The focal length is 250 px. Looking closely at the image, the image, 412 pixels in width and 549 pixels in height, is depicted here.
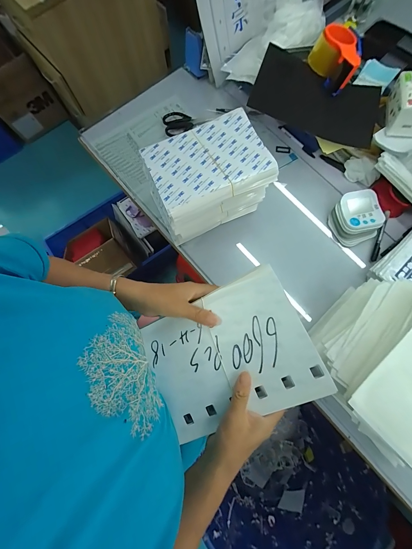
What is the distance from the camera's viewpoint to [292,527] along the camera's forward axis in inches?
31.04

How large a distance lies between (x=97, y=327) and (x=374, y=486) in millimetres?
909

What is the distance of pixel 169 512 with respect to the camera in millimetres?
240

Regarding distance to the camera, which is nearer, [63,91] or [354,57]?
[354,57]

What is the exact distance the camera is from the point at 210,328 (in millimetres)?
348

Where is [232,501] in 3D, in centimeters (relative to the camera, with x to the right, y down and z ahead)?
(9.1, 78.3, 84.7)

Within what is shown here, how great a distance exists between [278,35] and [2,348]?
0.88 meters

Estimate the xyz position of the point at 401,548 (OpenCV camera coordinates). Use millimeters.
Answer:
(599, 840, 752)

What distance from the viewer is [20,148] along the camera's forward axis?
1.43 m

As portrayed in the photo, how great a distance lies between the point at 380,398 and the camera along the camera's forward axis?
1.238 ft

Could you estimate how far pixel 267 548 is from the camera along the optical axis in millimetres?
723

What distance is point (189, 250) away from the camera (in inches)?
24.73

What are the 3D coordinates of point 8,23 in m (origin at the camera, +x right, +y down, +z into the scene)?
(-0.851, -1.082, 1.058)

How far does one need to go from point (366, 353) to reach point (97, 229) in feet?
3.99

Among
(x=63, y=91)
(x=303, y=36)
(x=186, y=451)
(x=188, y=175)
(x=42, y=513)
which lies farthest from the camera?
(x=63, y=91)

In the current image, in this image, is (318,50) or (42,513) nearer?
(42,513)

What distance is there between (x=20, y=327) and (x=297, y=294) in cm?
54.9

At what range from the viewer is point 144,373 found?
29.8 centimetres

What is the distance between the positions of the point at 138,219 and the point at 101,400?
3.381ft

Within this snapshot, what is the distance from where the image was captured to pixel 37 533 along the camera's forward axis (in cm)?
15.8

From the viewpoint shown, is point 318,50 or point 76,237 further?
point 76,237

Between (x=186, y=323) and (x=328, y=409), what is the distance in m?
0.42

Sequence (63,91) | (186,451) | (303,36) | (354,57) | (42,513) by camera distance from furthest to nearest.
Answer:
(63,91), (303,36), (354,57), (186,451), (42,513)
